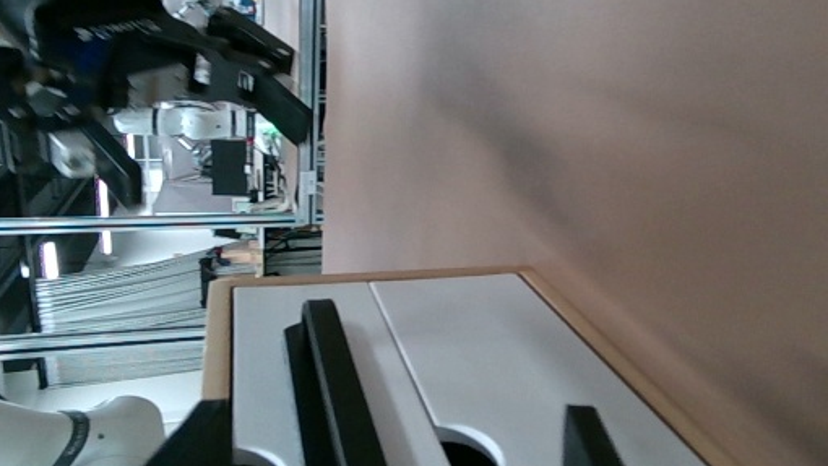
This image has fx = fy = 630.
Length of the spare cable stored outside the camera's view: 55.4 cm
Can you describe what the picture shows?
A sideways view from a robot's wrist shows a black gripper, white panels with black handles and wood-coloured edging, a plain pinkish-beige surface, and a workshop with white robot arms and metal framing behind.

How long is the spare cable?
The spare cable is 55.4 cm long.

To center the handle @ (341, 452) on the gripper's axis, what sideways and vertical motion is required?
2.2 cm to the left and 2.9 cm down

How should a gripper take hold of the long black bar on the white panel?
Close the jaws across its narrow width

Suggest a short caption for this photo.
Robot gripper beside a white-fronted cabinet

